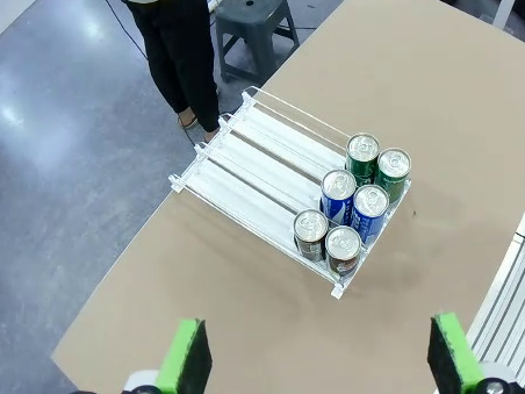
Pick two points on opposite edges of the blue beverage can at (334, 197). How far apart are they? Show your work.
Physical size ≈ 4.4 cm
Endpoints: (322, 197), (352, 197)
Apparent size = 352 - 322 = 30 px
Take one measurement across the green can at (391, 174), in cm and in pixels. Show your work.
Physical size ≈ 4.4 cm
Endpoints: (378, 170), (405, 179)
Apparent size = √((405 - 378)² + (179 - 170)²) = 28 px
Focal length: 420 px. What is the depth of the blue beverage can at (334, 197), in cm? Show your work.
Distance from the camera = focal length × physical size / apparent size = 420 × 4.4 / 30 = 61.6 cm
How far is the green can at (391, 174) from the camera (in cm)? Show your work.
Distance from the camera = focal length × physical size / apparent size = 420 × 4.4 / 28 = 66.0 cm
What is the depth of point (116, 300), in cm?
68.6
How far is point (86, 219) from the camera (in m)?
1.710
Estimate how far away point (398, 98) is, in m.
0.850
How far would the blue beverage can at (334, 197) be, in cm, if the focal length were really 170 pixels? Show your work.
Distance from the camera = focal length × physical size / apparent size = 170 × 4.4 / 30 = 24.9 cm
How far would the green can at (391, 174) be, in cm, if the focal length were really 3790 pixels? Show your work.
Distance from the camera = focal length × physical size / apparent size = 3790 × 4.4 / 28 = 595.6 cm
